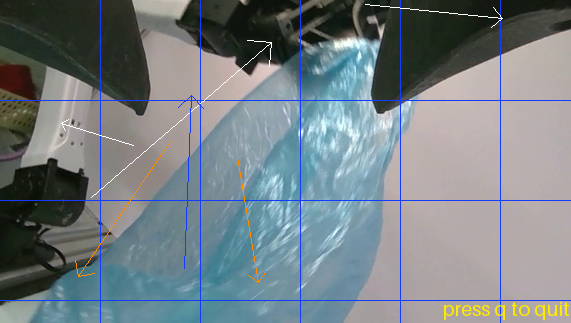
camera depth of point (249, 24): 44.5 centimetres
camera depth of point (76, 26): 8.7 centimetres
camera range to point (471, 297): 74.0 centimetres
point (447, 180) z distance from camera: 75.9 centimetres
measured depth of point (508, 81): 76.0 centimetres
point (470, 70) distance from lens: 76.9 centimetres
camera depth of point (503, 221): 74.3 centimetres
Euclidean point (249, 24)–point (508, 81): 55.3 centimetres
